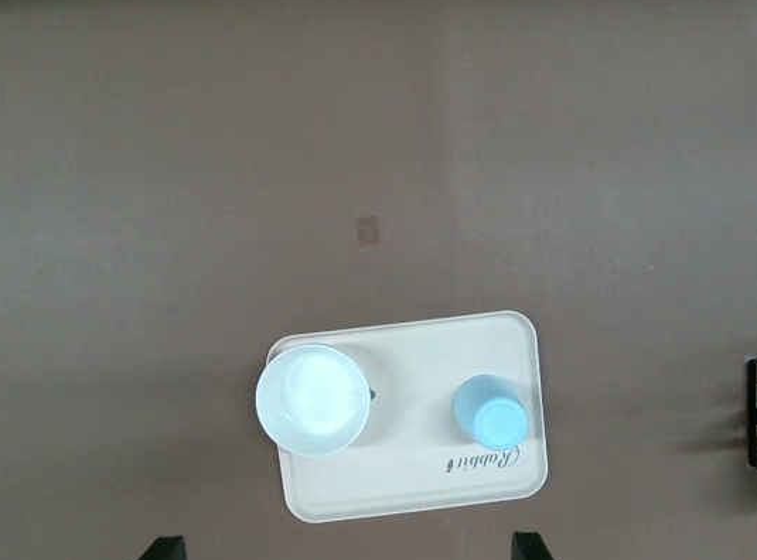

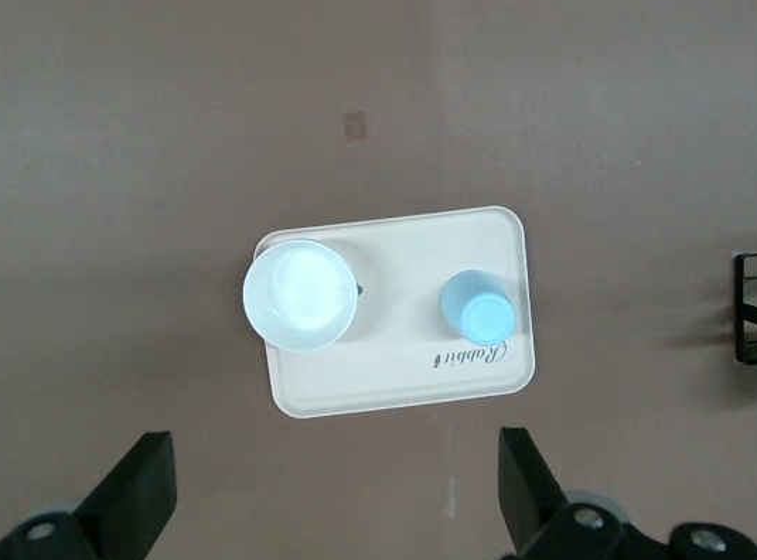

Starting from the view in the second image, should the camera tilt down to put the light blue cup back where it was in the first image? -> No.
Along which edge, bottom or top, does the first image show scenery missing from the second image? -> Top.
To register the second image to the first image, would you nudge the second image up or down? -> Down.
